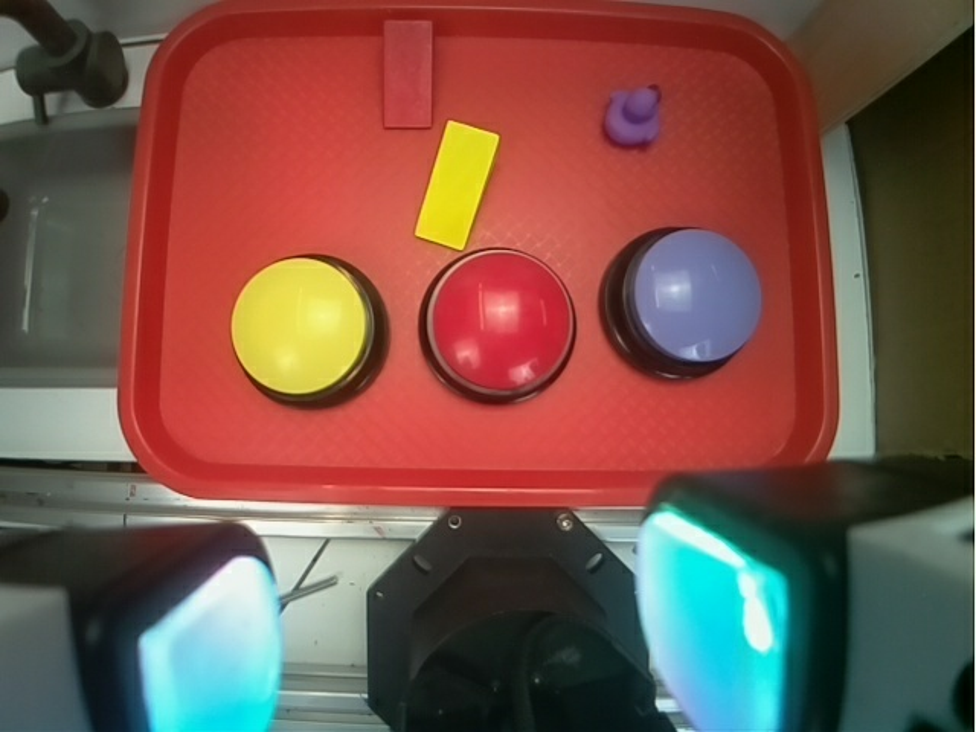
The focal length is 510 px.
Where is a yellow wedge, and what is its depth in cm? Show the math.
Position in the image: (458, 183)
Endpoints: (439, 243), (475, 126)
Size in the image = √((475 − 439)² + (243 − 126)²) = 122 px
Actual size ≈ 6.7 cm
Depth = focal length × actual size / size in the image = 510 × 6.7 / 122 = 28.0 cm
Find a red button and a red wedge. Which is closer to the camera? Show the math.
Red button: at (499, 322), depth ≈ 26.2 cm
Red wedge: at (406, 72), depth ≈ 29.5 cm
Depths: 26.2 < 29.5
Closer to the camera: red button
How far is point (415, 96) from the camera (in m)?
0.30
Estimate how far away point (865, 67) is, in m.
0.25
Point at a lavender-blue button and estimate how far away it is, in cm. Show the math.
Position in the image: (685, 298)
Endpoints: (622, 299), (761, 299)
Size in the image = 761 − 622 = 139 px
Actual size ≈ 7.5 cm
Depth = focal length × actual size / size in the image = 510 × 7.5 / 139 = 27.5 cm
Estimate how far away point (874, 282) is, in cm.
30.6
